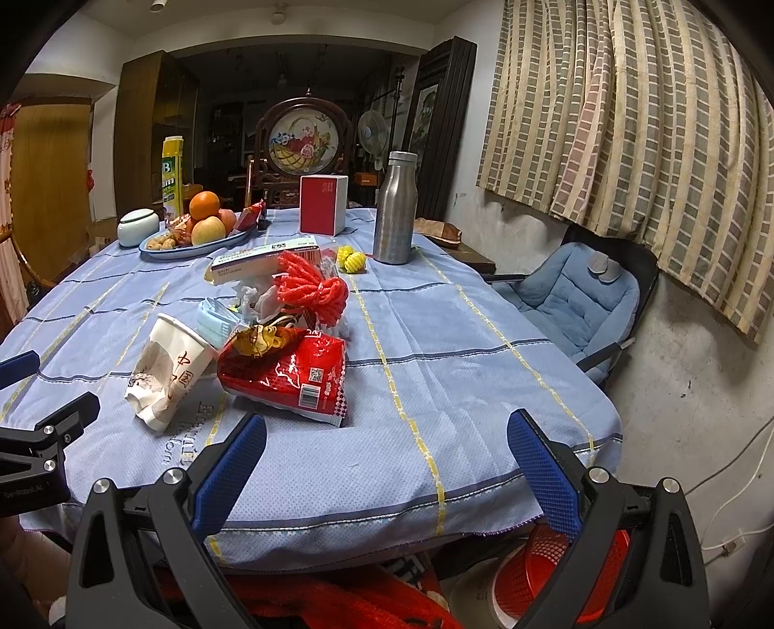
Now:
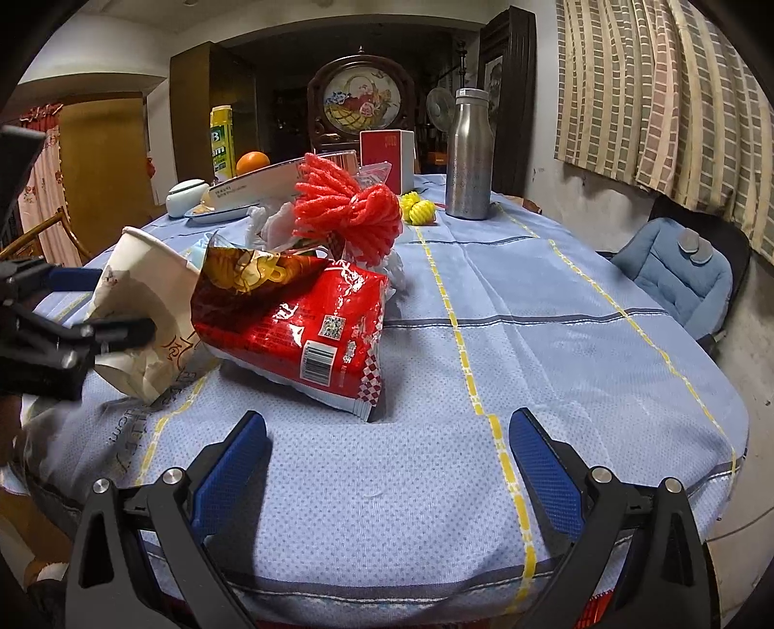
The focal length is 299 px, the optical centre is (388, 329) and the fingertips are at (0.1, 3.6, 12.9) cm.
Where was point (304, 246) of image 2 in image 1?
[284, 314]
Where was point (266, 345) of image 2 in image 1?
[275, 387]
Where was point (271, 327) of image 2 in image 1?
[276, 376]
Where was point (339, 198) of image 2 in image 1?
[311, 286]
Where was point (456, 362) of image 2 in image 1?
[387, 388]
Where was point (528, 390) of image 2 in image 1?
[433, 403]
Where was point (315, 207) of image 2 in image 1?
[296, 293]
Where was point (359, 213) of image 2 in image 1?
[325, 297]
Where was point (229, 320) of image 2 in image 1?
[244, 372]
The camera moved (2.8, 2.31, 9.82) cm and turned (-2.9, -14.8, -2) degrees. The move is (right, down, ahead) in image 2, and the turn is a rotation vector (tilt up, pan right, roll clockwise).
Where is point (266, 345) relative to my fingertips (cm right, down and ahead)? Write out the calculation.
Same point in image 1: (275, 387)
Lens distortion: small
With the camera's turn undone = (275, 387) rotated by (2.9, 14.8, 2) degrees = (356, 366)
Shift in x = 356 - 266 = 90 px
Pixels from centre = 356 - 388 = -32 px
Depth = (focal length * move right - pixels from centre * move ahead) / shift = (299 * 2.8 - (-32) * 9.82) / 90 = (837.2 - (-314.24)) / 90 = 1151.44 / 90 = 12.8 cm
Right of the camera ~ -5.6 cm
Down from the camera ~ 0.7 cm
Offset = (right, down, depth) - fingertips = (-5.6, 0.7, 12.8) - (0.1, 3.6, 12.9) = (-5.7, -2.9, -0.1) cm
Between the fingers? no
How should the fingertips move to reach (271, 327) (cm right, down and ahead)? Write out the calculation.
Same point in image 1: (276, 376)
Lens distortion: small
With the camera's turn undone = (276, 376) rotated by (2.9, 14.8, 2) degrees = (357, 356)
Shift in x = 357 - 271 = 86 px
Pixels from centre = 357 - 388 = -31 px
Depth = (focal length * move right - pixels from centre * move ahead) / shift = (299 * 2.8 - (-31) * 9.82) / 86 = (837.2 - (-304.42)) / 86 = 1141.62 / 86 = 13.3 cm
Right of the camera ~ -5.5 cm
Down from the camera ~ -0.1 cm
Offset = (right, down, depth) - fingertips = (-5.5, -0.1, 13.3) - (0.1, 3.6, 12.9) = (-5.6, -3.7, 0.4) cm
Between the fingers? no
